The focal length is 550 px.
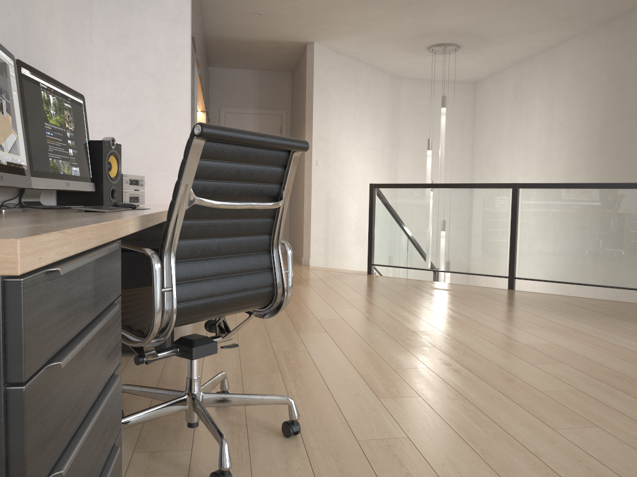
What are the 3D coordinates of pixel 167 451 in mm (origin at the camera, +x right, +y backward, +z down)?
(-479, -1744, 674)

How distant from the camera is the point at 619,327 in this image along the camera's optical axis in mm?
3652

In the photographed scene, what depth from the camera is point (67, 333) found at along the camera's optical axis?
82 centimetres

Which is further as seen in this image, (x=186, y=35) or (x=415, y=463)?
(x=186, y=35)

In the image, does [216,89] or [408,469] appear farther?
[216,89]

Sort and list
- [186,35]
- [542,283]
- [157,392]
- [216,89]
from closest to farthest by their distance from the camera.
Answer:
[157,392]
[186,35]
[542,283]
[216,89]

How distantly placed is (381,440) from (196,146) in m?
1.14

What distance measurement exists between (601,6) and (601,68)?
71 cm

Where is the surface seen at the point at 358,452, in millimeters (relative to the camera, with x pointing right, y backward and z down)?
(128, -1760, 684)

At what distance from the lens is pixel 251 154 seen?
1.62 m

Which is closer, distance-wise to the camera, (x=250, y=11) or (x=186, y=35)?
(x=186, y=35)

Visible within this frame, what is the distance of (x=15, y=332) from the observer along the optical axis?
636 millimetres

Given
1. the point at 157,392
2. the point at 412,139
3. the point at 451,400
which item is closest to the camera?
the point at 157,392

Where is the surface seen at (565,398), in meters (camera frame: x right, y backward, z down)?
(1.02, -2.29, 0.66)

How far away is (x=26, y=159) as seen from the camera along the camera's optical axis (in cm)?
194

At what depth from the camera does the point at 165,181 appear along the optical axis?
11.6 feet

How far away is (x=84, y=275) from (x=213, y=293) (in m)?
0.72

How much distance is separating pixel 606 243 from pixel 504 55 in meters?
3.31

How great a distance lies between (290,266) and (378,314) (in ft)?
7.08

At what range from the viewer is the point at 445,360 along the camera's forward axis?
281 centimetres

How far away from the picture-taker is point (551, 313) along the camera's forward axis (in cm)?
407

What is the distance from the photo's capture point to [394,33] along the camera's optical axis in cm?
619

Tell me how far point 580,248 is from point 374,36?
10.7 ft
